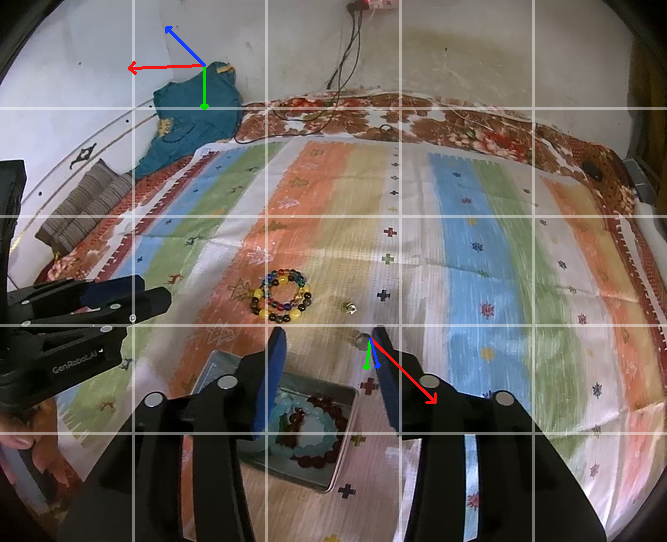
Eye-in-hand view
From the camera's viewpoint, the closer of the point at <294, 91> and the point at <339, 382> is the point at <339, 382>.
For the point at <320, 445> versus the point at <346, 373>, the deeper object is the point at <346, 373>.
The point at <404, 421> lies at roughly 6.6cm from the camera.
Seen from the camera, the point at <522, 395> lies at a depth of 20.8cm.
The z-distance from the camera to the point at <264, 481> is 18.1cm.
